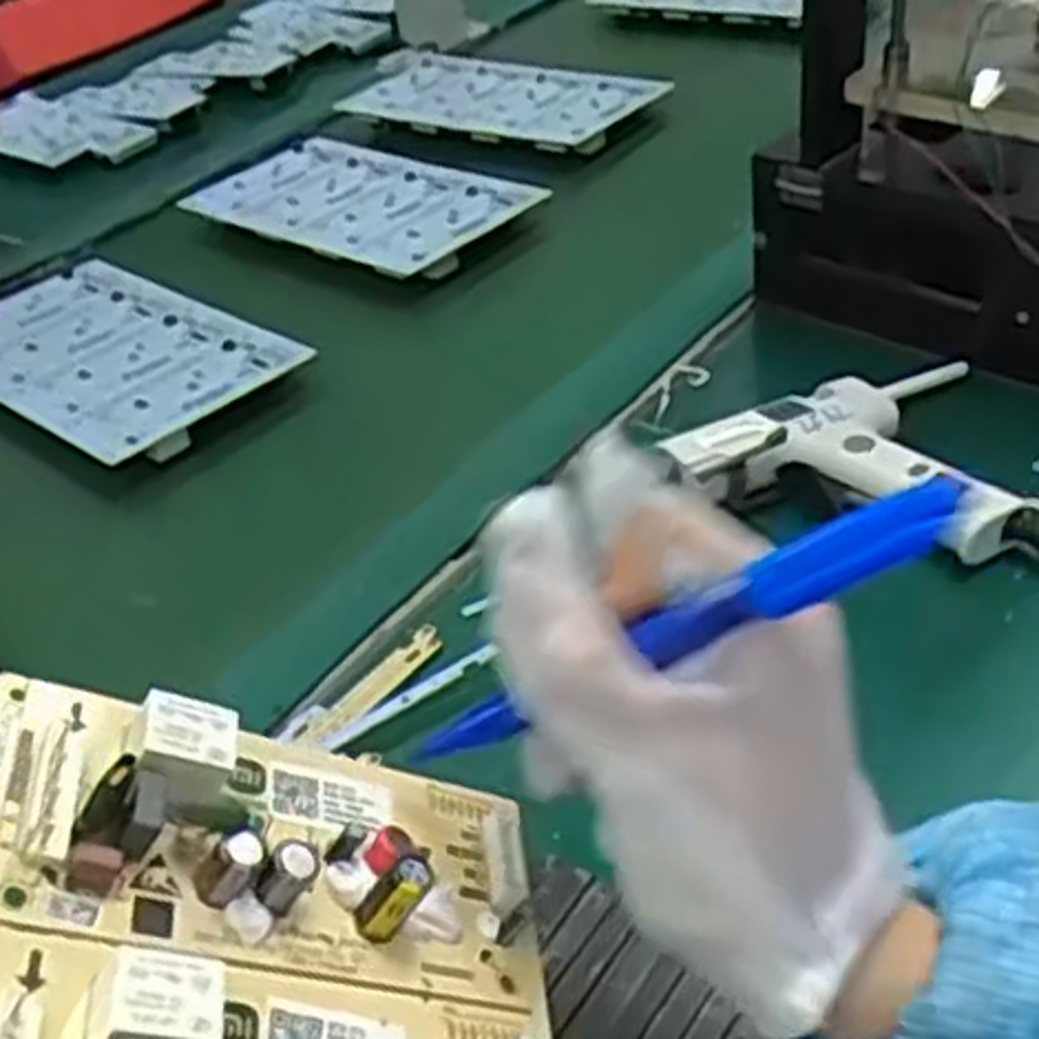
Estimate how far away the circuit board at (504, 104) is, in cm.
87.0
